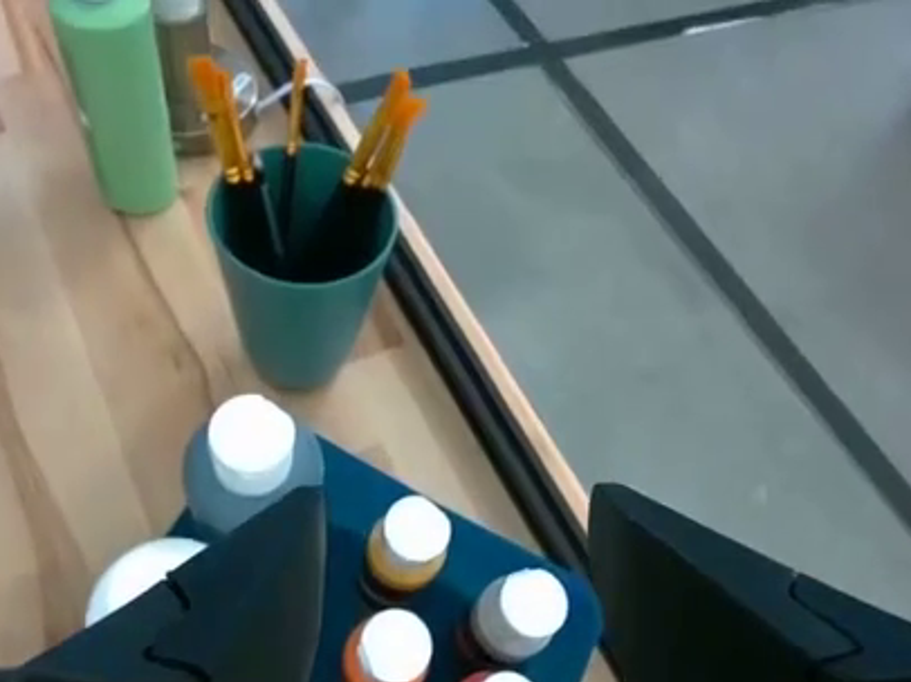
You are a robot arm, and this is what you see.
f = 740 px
Prompt: Jaw opening for the white cap at 252,427?
Response: 2.7 cm

Prompt: Jaw opening for the white-capped bottle at 521,609?
Response: 3.2 cm

Prompt: Say the depth of the teal cup at 297,317.
Response: 33.6 cm

Prompt: In this picture, how far from the camera is the white cap at 252,427?
Response: 23.4 cm

Prompt: For this image, determine the depth of the white-capped bottle at 521,609.
Response: 28.4 cm

